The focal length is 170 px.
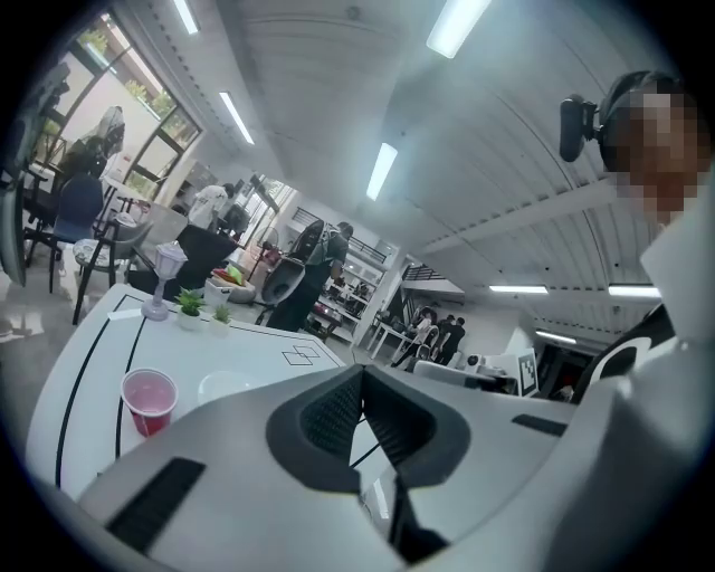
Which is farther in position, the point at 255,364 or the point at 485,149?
the point at 485,149

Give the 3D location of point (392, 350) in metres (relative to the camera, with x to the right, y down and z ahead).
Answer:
(0.852, 1.697, 4.227)

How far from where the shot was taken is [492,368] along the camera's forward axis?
18.4 centimetres

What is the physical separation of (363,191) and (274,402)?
11.383 ft

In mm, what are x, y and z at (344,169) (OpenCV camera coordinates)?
(-271, -2033, 2595)

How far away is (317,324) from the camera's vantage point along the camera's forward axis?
97.37 inches

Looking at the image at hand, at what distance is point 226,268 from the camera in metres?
2.338

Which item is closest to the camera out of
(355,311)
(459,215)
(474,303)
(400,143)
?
(400,143)

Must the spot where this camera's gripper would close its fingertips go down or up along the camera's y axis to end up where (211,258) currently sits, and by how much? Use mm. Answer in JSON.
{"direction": "up", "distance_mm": 240}

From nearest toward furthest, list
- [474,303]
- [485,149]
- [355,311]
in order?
[485,149] → [355,311] → [474,303]

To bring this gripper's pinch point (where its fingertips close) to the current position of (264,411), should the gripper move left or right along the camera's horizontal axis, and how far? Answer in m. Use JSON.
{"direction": "left", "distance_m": 0.050}

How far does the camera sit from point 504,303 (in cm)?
410.2

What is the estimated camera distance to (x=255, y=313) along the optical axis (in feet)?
7.617

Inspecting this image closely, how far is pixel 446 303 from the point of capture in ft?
19.244

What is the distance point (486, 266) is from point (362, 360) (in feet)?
10.262

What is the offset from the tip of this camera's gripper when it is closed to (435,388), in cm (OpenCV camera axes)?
(3.1, 0.0, -3.5)

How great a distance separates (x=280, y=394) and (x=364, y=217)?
420.6 centimetres

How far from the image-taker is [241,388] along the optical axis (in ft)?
0.906

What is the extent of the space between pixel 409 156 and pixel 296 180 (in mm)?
3011

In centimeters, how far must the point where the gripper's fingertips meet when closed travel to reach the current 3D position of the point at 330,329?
237.8

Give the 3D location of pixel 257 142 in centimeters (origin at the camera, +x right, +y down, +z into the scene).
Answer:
(-210.6, -294.7, 251.8)

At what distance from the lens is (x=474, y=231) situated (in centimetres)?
232.0

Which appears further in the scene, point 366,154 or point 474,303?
point 474,303

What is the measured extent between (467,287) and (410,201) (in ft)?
10.287

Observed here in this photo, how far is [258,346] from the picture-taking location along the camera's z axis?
46.1cm

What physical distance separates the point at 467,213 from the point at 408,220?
4.074 feet

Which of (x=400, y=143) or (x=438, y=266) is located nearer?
(x=400, y=143)
